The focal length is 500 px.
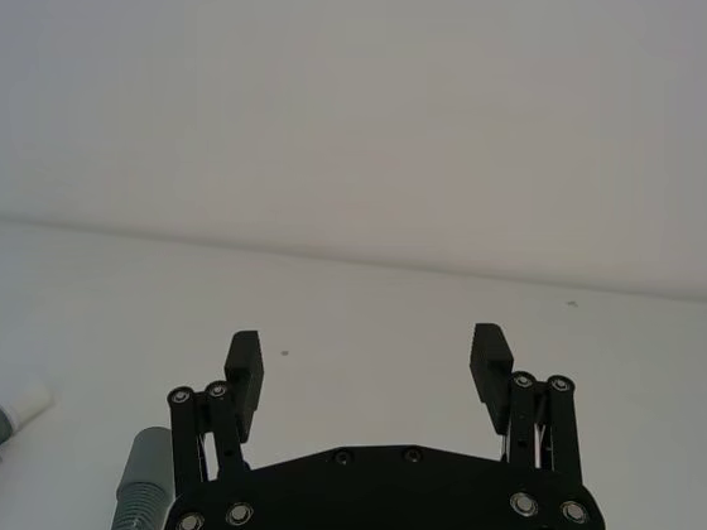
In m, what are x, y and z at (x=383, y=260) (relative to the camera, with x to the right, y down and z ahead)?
(0.030, -0.004, 0.514)

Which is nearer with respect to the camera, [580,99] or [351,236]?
[580,99]

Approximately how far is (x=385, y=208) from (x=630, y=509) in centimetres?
31.1

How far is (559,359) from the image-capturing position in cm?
39.0

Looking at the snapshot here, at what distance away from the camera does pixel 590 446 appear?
1.041ft

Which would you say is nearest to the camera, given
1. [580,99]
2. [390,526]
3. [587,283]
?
[390,526]

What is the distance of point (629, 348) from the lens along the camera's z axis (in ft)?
1.332

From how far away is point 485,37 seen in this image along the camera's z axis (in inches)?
15.81

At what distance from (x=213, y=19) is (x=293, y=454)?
0.358 metres

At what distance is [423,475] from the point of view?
11.0 cm

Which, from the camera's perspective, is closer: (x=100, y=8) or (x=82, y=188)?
(x=100, y=8)

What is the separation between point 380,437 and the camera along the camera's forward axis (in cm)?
31.4

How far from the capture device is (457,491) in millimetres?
106

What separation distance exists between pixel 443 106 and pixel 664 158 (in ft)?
0.632

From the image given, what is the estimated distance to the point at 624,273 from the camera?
0.481 m

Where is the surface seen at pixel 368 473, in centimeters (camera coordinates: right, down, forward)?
(0.3, 4.7, 11.0)

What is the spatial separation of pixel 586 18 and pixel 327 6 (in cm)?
20.3

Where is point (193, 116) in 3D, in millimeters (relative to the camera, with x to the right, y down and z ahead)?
(-153, -142, 475)

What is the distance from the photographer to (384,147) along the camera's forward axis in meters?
0.455

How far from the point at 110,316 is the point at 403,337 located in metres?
0.240

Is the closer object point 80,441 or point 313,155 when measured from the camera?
point 80,441

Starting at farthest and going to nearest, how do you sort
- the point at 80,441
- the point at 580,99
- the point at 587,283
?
the point at 587,283, the point at 580,99, the point at 80,441

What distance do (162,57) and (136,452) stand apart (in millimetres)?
351
